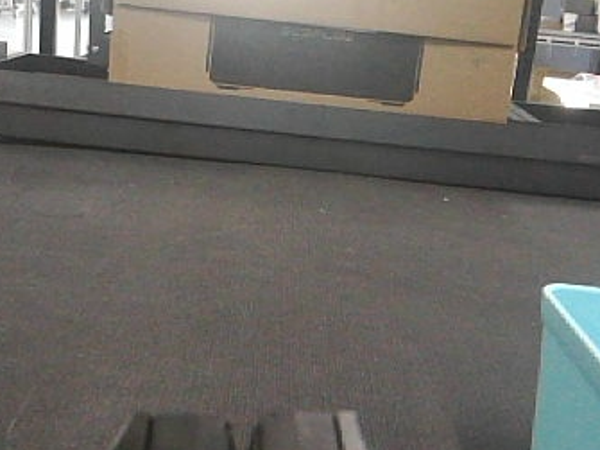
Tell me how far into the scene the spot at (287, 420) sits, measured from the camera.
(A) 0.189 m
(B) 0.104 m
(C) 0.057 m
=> B
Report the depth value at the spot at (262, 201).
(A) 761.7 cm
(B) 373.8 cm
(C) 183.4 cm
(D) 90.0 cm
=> D
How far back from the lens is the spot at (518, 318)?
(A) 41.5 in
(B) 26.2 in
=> B
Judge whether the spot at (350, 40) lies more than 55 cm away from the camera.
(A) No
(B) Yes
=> B
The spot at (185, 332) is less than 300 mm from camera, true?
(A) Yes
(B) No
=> B
